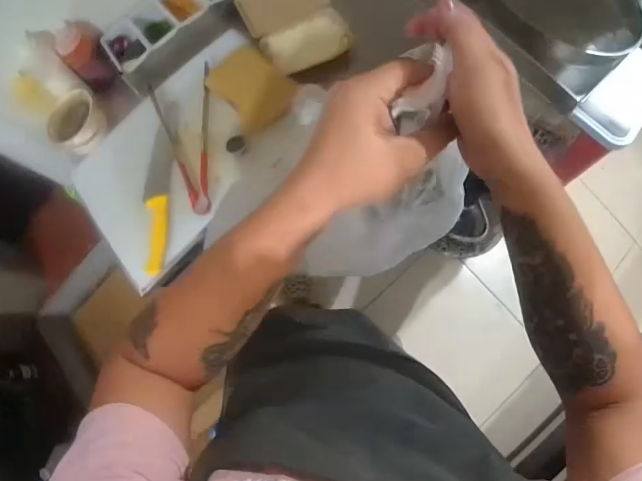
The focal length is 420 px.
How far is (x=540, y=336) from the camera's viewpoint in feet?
0.968

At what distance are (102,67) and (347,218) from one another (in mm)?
675

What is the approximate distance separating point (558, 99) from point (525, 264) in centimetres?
42.4

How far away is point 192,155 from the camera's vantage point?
700mm

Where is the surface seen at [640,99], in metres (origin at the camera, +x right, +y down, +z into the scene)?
(0.530, -0.234, 0.521)

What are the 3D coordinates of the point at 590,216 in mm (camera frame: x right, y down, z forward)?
(969, -81, 1290)

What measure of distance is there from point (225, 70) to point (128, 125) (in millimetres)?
216

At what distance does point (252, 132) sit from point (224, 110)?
7.1cm

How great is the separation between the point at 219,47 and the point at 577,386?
80.4 centimetres

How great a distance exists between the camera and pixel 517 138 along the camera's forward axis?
9.49 inches

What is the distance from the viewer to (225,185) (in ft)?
2.264

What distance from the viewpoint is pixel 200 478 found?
8.79 inches

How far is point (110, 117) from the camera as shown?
0.782m

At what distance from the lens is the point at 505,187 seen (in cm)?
26.5

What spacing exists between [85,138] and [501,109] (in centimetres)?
77.5

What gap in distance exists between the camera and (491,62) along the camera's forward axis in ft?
0.764

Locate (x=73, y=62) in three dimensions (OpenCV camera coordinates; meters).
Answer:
(-0.492, -0.338, 0.662)

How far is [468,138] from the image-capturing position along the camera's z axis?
256 mm
